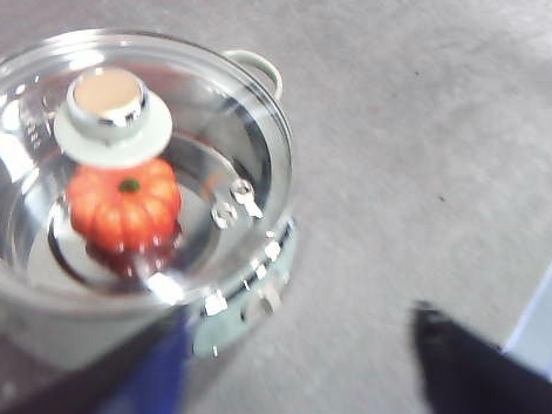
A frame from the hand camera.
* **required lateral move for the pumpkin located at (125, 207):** Left
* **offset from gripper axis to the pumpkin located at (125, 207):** 4.9 inches left, 2.3 inches down
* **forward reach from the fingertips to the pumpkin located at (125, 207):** 9.6 inches
